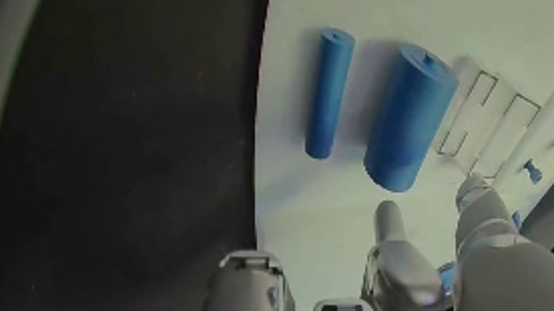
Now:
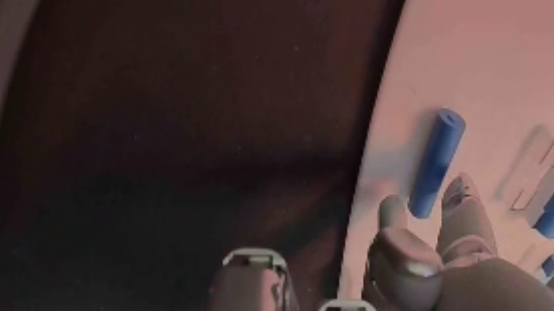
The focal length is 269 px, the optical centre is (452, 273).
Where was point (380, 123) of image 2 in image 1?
[272, 52]
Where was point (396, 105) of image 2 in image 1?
[288, 31]
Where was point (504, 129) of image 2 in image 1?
hidden
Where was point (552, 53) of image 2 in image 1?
out of view
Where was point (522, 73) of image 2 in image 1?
out of view
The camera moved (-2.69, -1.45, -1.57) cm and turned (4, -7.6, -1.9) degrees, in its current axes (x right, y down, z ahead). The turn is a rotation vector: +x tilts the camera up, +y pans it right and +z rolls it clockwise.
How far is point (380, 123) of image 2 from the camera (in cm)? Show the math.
Match in image 1: (272, 52)
Lens distortion: too large to triangulate
Depth ≈ 11.0 cm
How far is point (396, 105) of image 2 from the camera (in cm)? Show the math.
Match in image 1: (288, 31)
Lens distortion: too large to triangulate
Depth ≈ 10.8 cm
